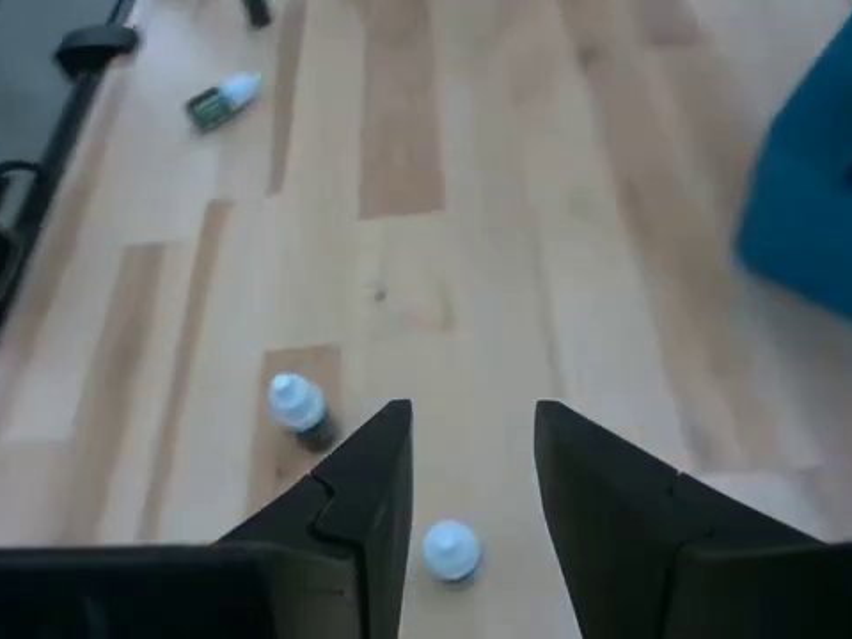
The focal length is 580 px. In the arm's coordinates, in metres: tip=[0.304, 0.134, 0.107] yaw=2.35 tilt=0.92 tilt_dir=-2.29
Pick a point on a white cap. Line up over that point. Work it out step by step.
White cap: at (449, 544)
Spot straight below the gripper: (477, 530)
Gap right in the image: about -0.009 m
Gap up in the image: about -0.006 m
Image right, in the arm's axes = (cos(yaw), sin(yaw)) = (cos(2.35), sin(2.35)) = (-0.703, 0.711)
Image up, in the arm's axes = (-sin(yaw), cos(yaw)) = (-0.711, -0.703)
Move = gap right * image right + gap up * image up = -0.009 * (-0.703, 0.711) + (-0.006) * (-0.711, -0.703) = (0.011, -0.002) m
Target = tip + move = (0.304, 0.134) + (0.011, -0.002) = (0.315, 0.132) m
Distance to move = sqrt(0.011^2 + (-0.002)^2) = 0.011 m
Already lined up (within 0.02 m)? 0.011 < 0.02, so yes
